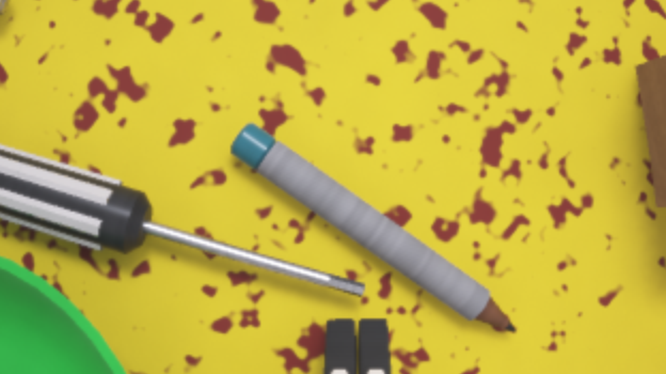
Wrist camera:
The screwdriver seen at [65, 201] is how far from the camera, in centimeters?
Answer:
16.0 cm
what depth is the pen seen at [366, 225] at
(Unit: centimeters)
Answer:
17.2 cm
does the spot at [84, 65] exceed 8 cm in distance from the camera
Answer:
yes
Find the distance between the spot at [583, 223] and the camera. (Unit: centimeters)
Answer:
18.6 cm
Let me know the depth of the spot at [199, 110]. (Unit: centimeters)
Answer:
18.0 cm
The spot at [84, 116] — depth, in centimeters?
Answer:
17.8 cm
